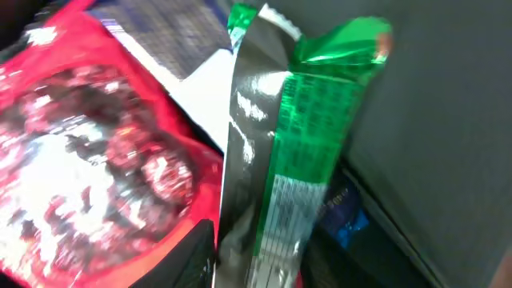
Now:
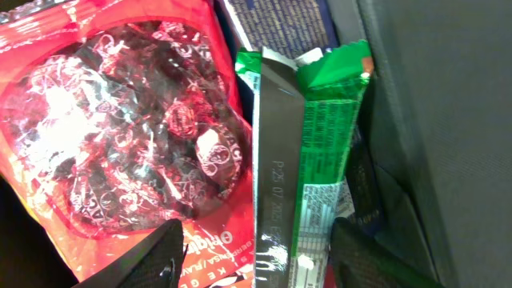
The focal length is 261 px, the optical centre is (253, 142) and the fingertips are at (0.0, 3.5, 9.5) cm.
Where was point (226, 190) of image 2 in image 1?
[185, 209]
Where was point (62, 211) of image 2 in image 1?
[36, 267]
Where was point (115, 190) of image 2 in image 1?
[79, 234]
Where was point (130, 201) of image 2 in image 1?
[100, 240]
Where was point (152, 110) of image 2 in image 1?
[92, 152]
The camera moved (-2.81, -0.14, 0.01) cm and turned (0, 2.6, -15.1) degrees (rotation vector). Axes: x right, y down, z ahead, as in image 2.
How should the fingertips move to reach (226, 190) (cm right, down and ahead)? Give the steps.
Match in image 1: (185, 209)
Lens distortion: small
Corrected for the turn = (185, 209) rotated by (0, -2.6, 15.1) degrees = (157, 188)
Disparity in x = 157 - 226 = -69 px
Pixels from centre = 157 - 253 = -96 px
Depth = (focal length × move right - pixels from centre × move ahead) / disparity = (261 × (-2.81) - (-96) × 0.01) / (-69) = (-733.41 - (-0.96)) / (-69) = -732.45 / (-69) = 10.6 cm
Right of the camera = (x - centre x) × depth / focal length = (226 - 253) × 10.6 / 261 = -1.1 cm
Down from the camera = (y - centre y) × depth / focal length = (190 - 142) × 10.6 / 261 = 1.9 cm
Offset = (right, down, depth) - fingertips = (-1.1, 1.9, 10.6) - (0.0, 3.5, 9.5) = (-1.1, -1.6, 1.1) cm
Between the fingers? no
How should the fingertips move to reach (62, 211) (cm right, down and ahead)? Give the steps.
Match in image 1: (36, 267)
Lens distortion: small
Corrected for the turn = (36, 267) rotated by (0, -2.6, 15.1) degrees = (-11, 207)
Disparity in x = -11 - 62 = -73 px
Pixels from centre = -11 - 253 = -264 px
Depth = (focal length × move right - pixels from centre × move ahead) / disparity = (261 × (-2.81) - (-264) × 0.01) / (-73) = (-733.41 - (-2.64)) / (-73) = -730.77 / (-73) = 10.0 cm
Right of the camera = (x - centre x) × depth / focal length = (62 - 253) × 10.0 / 261 = -7.3 cm
Down from the camera = (y - centre y) × depth / focal length = (211 - 142) × 10.0 / 261 = 2.6 cm
Offset = (right, down, depth) - fingertips = (-7.3, 2.6, 10.0) - (0.0, 3.5, 9.5) = (-7.3, -0.9, 0.5) cm
Between the fingers? no
